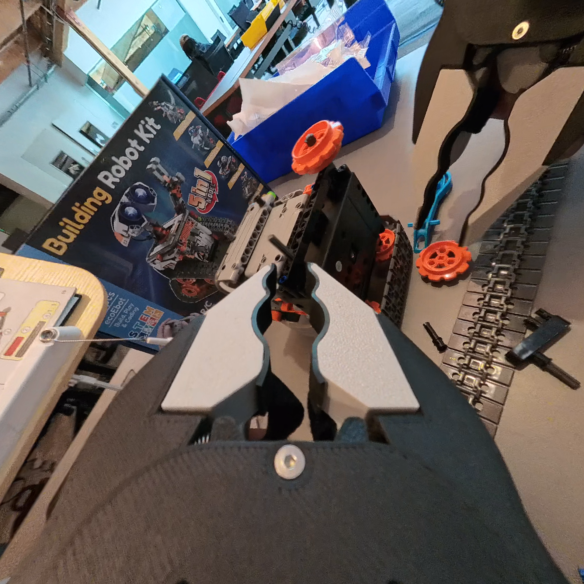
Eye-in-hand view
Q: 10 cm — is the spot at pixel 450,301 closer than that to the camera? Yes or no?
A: no
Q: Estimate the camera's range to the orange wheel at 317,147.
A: 15.5 cm
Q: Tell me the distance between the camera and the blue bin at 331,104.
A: 35.1 cm
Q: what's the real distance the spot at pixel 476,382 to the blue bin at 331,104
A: 38.5 cm
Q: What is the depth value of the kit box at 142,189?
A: 31.1 cm
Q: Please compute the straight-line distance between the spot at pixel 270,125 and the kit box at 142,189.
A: 22.7 cm
